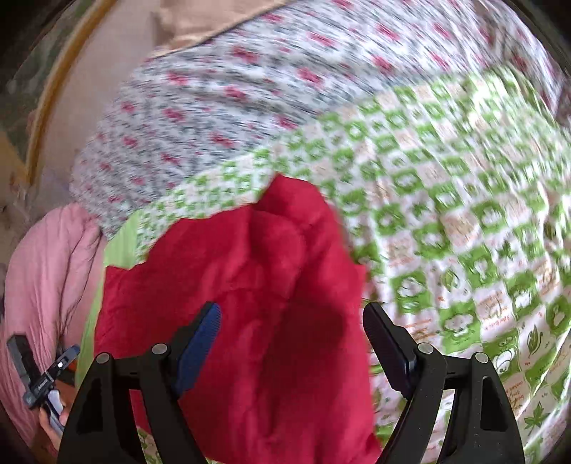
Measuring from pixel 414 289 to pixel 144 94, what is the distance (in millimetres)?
582

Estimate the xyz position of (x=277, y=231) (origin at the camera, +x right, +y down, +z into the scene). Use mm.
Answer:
(-11, -12, 206)

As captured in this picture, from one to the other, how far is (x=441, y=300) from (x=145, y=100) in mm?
602

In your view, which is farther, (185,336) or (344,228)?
(344,228)

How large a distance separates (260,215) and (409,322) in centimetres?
18.7

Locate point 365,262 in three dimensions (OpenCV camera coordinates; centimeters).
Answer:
(8.4, 2.0, 23.2)

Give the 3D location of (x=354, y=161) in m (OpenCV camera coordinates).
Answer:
(0.104, -0.131, 0.321)

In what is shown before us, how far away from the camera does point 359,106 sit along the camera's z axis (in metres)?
0.334

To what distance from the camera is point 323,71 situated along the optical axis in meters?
0.314

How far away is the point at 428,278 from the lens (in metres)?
0.180

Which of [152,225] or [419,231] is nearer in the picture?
[419,231]

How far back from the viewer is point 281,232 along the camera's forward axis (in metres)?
0.204

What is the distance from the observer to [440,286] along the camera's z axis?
16.8 centimetres

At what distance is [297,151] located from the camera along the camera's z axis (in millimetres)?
390

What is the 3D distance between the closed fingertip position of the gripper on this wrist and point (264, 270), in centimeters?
6.5

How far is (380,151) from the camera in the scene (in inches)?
11.92

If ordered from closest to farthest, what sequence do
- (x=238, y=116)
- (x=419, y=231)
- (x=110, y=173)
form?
(x=419, y=231) < (x=238, y=116) < (x=110, y=173)

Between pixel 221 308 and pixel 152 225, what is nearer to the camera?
pixel 221 308

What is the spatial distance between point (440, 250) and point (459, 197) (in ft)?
0.252

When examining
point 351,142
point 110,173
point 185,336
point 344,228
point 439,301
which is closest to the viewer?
point 185,336

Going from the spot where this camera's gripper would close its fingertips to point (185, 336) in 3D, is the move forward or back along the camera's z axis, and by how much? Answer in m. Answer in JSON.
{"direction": "back", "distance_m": 0.051}

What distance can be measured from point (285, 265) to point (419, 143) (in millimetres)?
291

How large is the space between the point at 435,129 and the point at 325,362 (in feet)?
1.241

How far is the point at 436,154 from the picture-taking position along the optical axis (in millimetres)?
250

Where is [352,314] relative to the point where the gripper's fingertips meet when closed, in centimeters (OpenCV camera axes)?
(4.2, 1.2, 1.1)

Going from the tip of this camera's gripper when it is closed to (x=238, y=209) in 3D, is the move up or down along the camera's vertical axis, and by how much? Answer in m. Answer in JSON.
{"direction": "up", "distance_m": 0.080}

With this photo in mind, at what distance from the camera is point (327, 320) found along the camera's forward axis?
14.3cm
